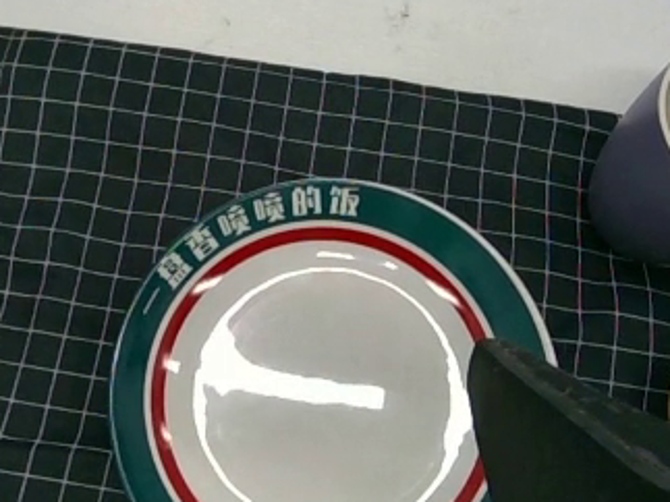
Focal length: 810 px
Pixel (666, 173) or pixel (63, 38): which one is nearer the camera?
pixel (666, 173)
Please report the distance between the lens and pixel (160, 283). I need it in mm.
about 359 mm
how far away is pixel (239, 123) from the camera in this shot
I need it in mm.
about 398 mm
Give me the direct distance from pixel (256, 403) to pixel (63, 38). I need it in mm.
about 205 mm
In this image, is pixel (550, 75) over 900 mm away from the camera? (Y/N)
N
